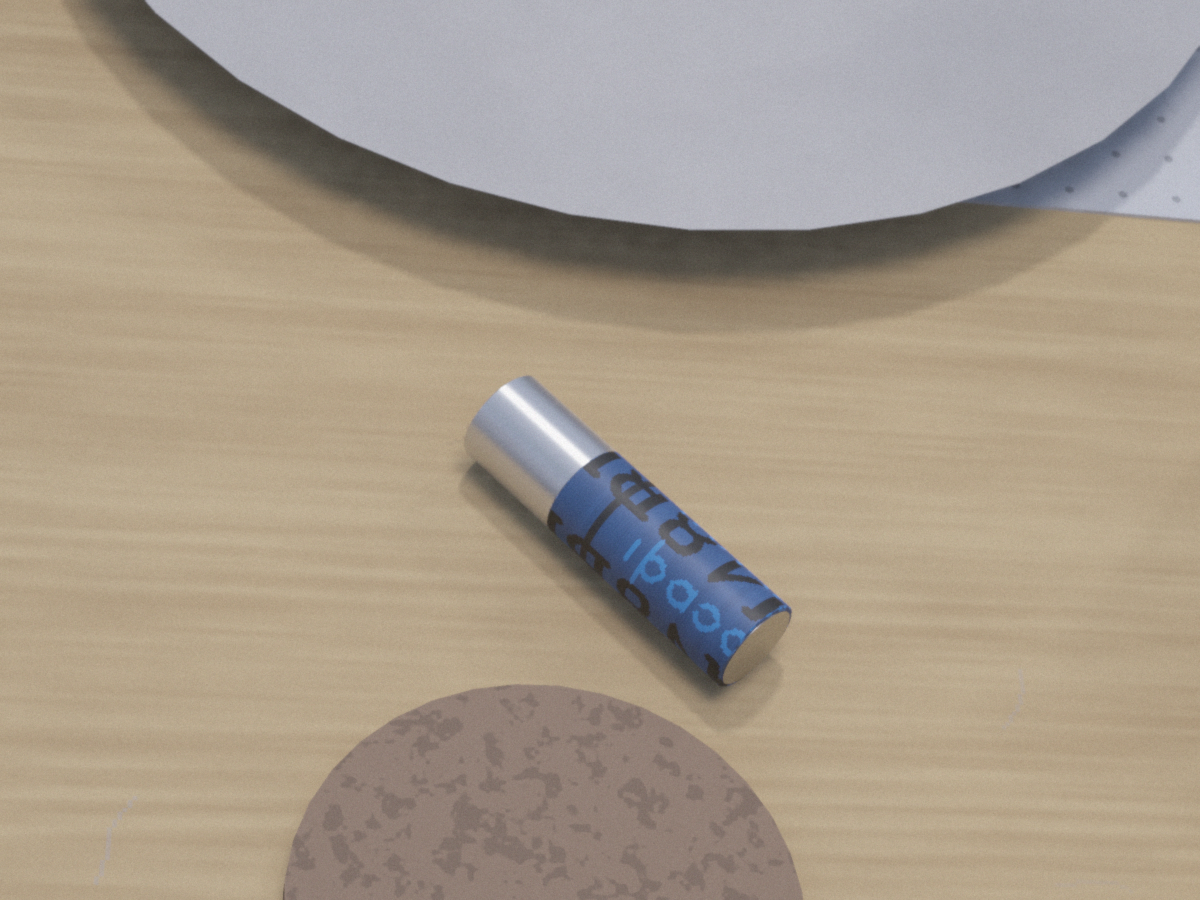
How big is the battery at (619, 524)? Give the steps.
Physical size: about 6.7 cm
Edge pixels: (484, 403), (765, 656)
Size in pixels = sqrt((765 - 484)^2 + (656 - 403)^2) = 378 px
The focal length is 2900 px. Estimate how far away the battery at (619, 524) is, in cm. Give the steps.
Depth = focal length * physical size / size in pixels = 2900 * 6.7 / 378 = 51.4 cm
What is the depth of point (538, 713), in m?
0.492
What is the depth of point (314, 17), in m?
0.573
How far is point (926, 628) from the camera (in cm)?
52.0
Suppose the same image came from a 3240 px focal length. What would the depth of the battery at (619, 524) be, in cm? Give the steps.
Depth = focal length * physical size / size in pixels = 3240 * 6.7 / 378 = 57.4 cm
